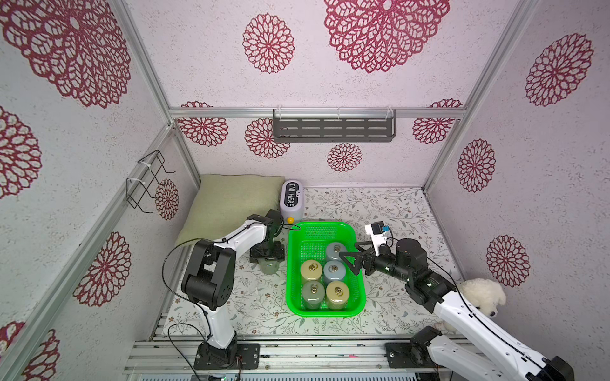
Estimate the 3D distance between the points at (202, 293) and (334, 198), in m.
0.830
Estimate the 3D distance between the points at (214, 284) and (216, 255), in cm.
7.0
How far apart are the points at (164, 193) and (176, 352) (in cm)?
58.3
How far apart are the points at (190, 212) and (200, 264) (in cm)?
60.3
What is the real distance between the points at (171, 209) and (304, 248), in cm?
59.0
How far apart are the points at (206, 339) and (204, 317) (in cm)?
11.2
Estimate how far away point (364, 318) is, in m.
0.835
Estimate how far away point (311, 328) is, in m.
0.815
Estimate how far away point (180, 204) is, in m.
1.066
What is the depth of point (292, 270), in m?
0.850
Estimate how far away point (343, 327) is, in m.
0.818
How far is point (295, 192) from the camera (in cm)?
107.8
